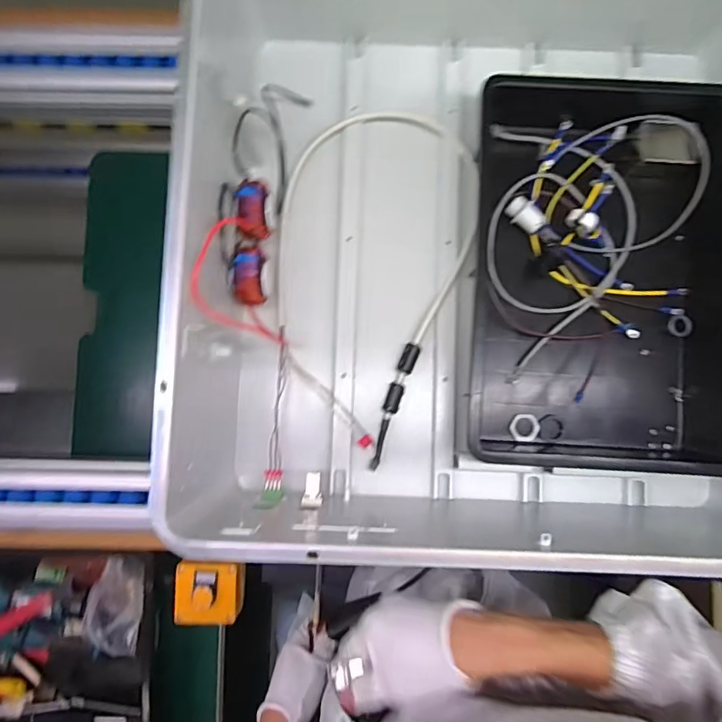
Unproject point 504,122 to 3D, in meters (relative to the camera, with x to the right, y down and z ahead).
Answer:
(0.177, -0.293, 0.606)

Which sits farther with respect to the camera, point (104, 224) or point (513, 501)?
point (104, 224)

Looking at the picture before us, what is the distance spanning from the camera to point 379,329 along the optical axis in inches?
24.22

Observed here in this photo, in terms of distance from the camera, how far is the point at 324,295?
622 mm

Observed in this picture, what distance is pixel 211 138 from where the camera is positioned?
0.496 metres

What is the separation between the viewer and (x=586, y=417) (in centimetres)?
59.6

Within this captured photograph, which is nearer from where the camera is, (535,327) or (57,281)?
(535,327)

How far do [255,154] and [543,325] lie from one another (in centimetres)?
41.6

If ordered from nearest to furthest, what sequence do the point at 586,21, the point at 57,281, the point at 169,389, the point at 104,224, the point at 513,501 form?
the point at 169,389 → the point at 513,501 → the point at 586,21 → the point at 104,224 → the point at 57,281

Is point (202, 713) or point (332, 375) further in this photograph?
point (202, 713)

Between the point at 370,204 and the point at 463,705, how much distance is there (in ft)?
1.719

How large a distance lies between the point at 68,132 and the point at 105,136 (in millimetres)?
127

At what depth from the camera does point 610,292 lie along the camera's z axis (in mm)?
600

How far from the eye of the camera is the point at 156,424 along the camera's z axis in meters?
0.403

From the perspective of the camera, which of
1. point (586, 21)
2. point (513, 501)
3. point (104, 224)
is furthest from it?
point (104, 224)

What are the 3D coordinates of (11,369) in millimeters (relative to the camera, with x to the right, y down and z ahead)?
(-1206, 31, 1699)

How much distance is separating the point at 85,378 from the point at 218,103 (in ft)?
2.317

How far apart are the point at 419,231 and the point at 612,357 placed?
284 mm

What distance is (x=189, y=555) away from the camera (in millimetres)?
398

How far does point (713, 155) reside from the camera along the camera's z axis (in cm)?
57.2

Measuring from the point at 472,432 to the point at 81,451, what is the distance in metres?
0.835

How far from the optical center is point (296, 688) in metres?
0.508

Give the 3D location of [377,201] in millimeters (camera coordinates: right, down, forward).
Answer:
(21, -203, 626)
